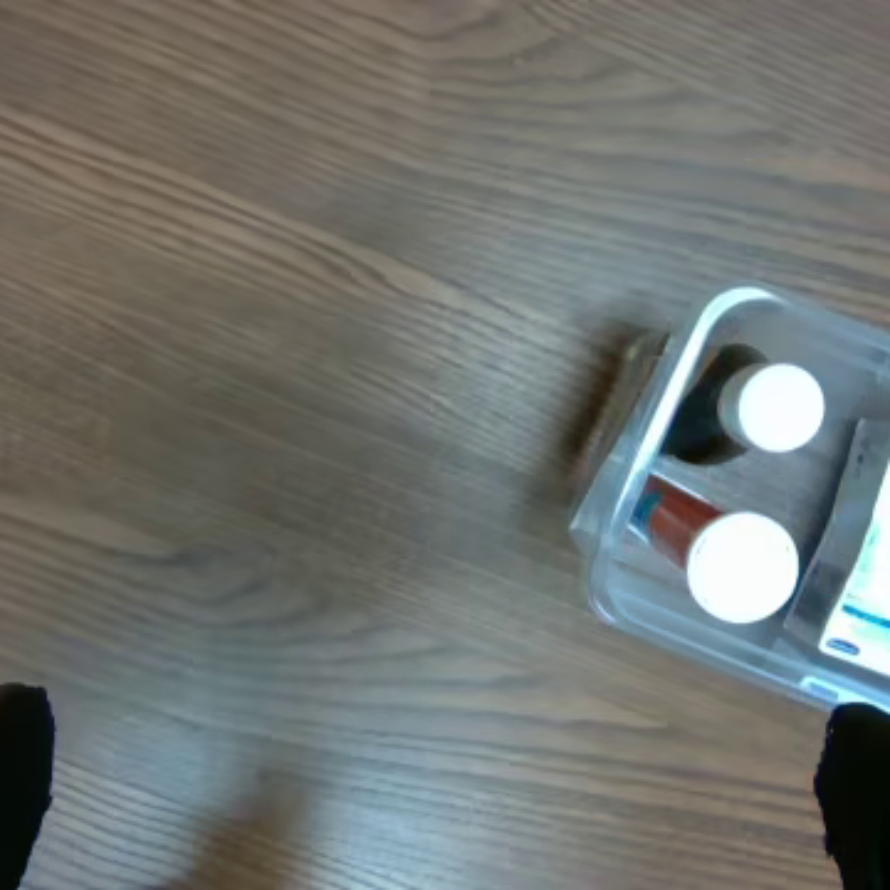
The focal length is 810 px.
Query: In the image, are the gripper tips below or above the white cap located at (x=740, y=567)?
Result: The gripper tips appear below the white cap located at (x=740, y=567) in the image.
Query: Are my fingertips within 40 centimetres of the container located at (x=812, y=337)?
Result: yes
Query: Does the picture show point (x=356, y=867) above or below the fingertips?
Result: In the picture, point (x=356, y=867) is below the fingertips.
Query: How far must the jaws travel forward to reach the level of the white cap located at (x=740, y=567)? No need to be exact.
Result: Roughly 5 inches ahead of the tips.
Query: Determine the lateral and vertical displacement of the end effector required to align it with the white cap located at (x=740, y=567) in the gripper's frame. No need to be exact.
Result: The gripper should go 4 inches right and 3 inches down.
